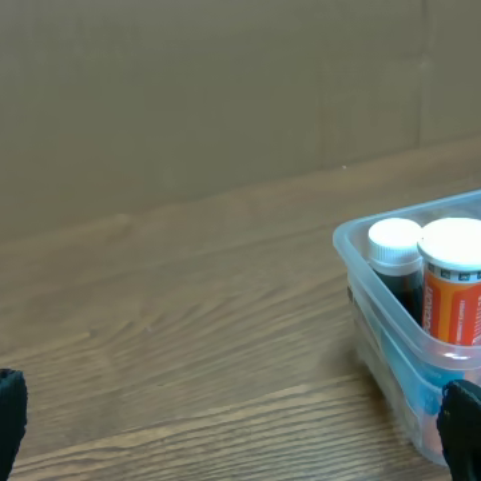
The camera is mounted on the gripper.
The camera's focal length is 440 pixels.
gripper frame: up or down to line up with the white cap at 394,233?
down

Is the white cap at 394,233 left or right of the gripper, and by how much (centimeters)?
right by 9.0

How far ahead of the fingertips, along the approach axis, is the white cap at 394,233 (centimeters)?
14.7

